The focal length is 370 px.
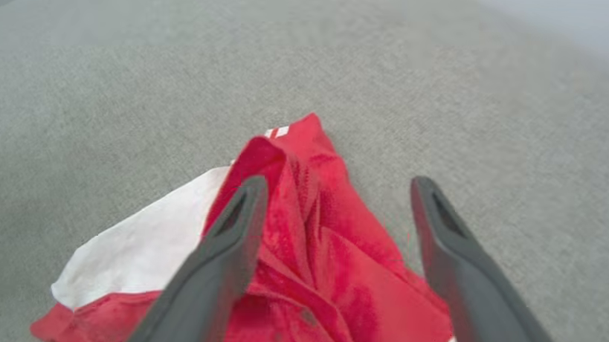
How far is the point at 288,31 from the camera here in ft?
1.08

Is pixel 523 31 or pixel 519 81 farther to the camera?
pixel 523 31

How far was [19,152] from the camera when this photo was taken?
0.29 meters

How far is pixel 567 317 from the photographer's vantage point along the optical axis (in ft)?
0.55

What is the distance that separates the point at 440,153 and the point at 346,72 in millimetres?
104

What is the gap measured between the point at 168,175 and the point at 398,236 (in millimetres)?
156

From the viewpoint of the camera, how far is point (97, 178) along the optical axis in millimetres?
262

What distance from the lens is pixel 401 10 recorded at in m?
0.34

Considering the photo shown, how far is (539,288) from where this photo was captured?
17.6cm

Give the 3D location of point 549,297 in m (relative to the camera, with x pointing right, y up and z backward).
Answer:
(0.123, -0.064, -0.173)

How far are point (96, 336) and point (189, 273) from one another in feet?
0.34

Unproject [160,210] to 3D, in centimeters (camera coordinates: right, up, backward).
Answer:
(-7.6, -2.0, -19.8)

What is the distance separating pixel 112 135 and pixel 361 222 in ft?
0.66

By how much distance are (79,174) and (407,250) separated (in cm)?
23.0

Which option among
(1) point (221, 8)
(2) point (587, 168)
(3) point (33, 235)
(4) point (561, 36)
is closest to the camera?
(2) point (587, 168)

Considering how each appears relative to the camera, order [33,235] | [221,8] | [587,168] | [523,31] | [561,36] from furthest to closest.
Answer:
[561,36]
[221,8]
[523,31]
[33,235]
[587,168]

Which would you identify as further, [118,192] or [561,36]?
[561,36]

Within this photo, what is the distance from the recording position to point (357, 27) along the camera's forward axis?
326mm

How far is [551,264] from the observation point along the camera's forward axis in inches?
7.19

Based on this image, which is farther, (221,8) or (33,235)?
(221,8)

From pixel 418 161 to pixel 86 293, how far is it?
0.20 meters

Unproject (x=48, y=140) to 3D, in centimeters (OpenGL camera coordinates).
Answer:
(-19.6, 2.3, -29.1)

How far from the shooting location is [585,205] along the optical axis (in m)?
0.20
